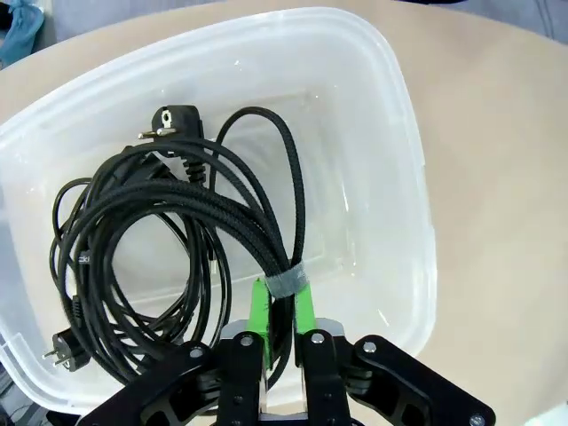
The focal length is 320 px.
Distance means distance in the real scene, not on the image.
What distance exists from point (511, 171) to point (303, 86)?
0.22 metres

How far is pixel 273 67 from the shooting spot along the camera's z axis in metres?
0.19

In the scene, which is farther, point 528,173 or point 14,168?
point 528,173

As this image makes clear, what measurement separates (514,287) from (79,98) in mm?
430

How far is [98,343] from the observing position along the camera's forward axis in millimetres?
159

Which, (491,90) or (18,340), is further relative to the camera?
(491,90)

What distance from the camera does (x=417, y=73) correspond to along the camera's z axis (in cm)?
24.1

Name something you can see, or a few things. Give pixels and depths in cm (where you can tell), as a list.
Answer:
- clear plastic bin (404,133)
- round power plug (169,120): 19.9 cm
- braided cable coil (177,239)

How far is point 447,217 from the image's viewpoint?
0.27 m

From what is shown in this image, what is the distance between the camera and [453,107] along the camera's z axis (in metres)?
0.25

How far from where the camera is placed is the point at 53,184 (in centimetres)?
24.2

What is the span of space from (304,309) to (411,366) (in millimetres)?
50

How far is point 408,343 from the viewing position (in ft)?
0.58

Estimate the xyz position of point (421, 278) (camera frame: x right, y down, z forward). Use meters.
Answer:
(0.077, 0.033, 0.165)

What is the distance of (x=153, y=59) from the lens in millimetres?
137

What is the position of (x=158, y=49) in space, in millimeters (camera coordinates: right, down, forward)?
(-60, -81, 131)

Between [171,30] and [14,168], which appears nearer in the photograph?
[14,168]

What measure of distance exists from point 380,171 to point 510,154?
0.612ft
